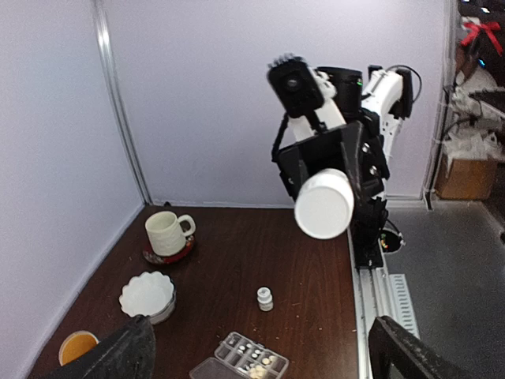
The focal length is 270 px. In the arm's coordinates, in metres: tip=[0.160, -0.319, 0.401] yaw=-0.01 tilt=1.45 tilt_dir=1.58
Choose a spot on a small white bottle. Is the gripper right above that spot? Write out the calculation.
Small white bottle: at (265, 300)
Going straight down, the gripper lands: below the picture
Offset right in the picture: about -0.048 m
Offset up in the picture: about 0.276 m
Picture right, in the arm's axes = (cos(yaw), sin(yaw)) = (cos(-0.01), sin(-0.01)) = (1.000, -0.010)
Picture up, in the arm's axes = (-sin(yaw), cos(yaw)) = (0.010, 1.000)
Move = offset right * picture right + offset up * picture up = -0.048 * (1.000, -0.010) + 0.276 * (0.010, 1.000) = (-0.045, 0.276) m
Target = tip + move = (0.160, -0.319) + (-0.045, 0.276) = (0.115, -0.043) m
Length of the move = sqrt((-0.045)^2 + 0.276^2) = 0.280 m
Lined up (within 0.02 m)? 0.280 >= 0.02, so no
